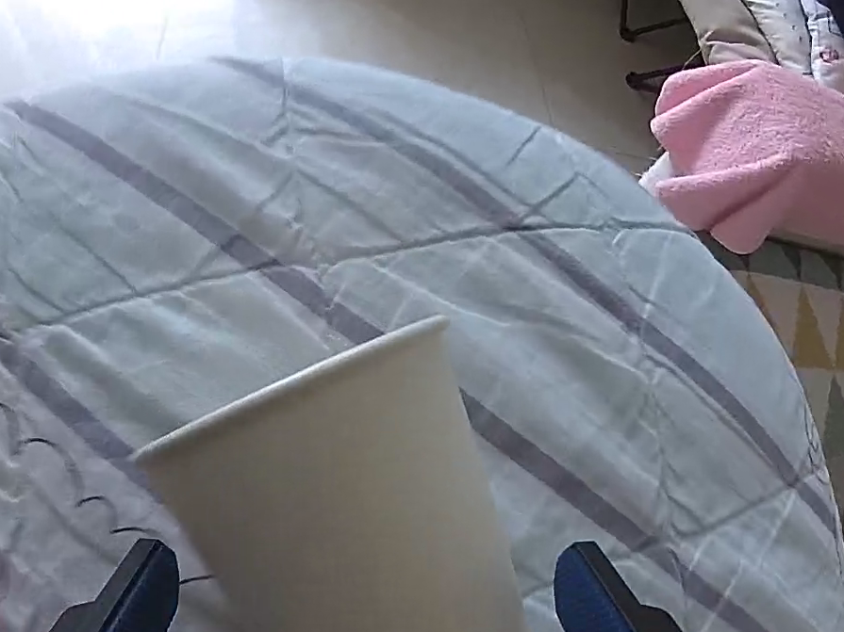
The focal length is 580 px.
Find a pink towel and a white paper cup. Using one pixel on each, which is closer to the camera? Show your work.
Pink towel: pixel (769, 151), depth ≈ 45.7 cm
White paper cup: pixel (335, 499), depth ≈ 9.4 cm
Compare the depths: 9.4 < 45.7
Answer: white paper cup
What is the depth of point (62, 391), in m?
0.153
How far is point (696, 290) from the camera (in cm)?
18.5
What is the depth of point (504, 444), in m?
0.166
